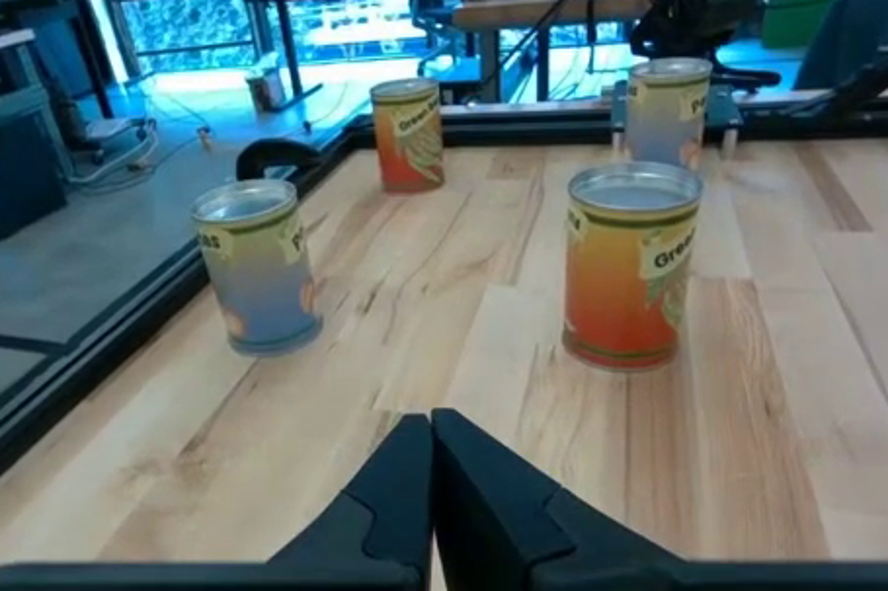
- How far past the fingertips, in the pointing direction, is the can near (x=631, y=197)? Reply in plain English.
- The axial distance from the jaws to the can near (x=631, y=197) is 9.0 inches.
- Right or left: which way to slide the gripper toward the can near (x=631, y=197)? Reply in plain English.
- To reach the can near (x=631, y=197), the hand has to go right.
